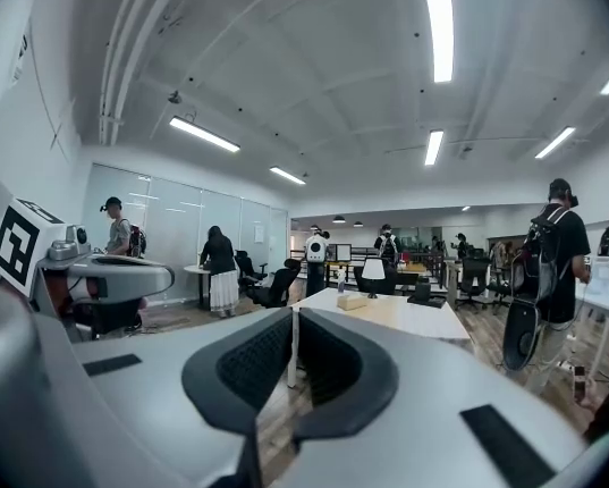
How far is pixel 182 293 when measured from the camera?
2975mm

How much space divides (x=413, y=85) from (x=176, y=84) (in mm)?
3829

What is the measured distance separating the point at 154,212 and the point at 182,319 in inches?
77.03

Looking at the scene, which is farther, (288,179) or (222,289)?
(288,179)

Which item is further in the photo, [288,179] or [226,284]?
[288,179]

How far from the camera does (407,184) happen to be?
4068mm

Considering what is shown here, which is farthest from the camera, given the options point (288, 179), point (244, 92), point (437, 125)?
point (288, 179)

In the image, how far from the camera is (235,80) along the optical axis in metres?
1.882

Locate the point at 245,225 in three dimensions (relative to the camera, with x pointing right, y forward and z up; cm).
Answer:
(-156.0, 436.0, 48.1)

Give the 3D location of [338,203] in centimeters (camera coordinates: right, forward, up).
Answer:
(105.4, 512.8, 122.8)

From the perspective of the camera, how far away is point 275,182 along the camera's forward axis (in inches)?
205.60

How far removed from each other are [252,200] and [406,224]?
224.64 inches

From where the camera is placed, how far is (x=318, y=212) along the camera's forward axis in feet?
18.037

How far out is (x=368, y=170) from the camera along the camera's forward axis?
15.180 feet

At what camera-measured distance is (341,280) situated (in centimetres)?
172.9

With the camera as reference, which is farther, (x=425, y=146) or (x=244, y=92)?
(x=425, y=146)

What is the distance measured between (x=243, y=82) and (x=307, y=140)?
208.2 centimetres

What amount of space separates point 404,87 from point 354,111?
1044 millimetres

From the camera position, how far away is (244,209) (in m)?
4.299

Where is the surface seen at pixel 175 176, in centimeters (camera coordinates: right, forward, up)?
(-258.1, 274.3, 130.1)

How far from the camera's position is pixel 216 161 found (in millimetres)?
3469

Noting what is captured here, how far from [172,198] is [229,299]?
2.232 metres

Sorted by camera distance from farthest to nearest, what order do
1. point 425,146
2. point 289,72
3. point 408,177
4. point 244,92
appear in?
point 408,177, point 425,146, point 244,92, point 289,72
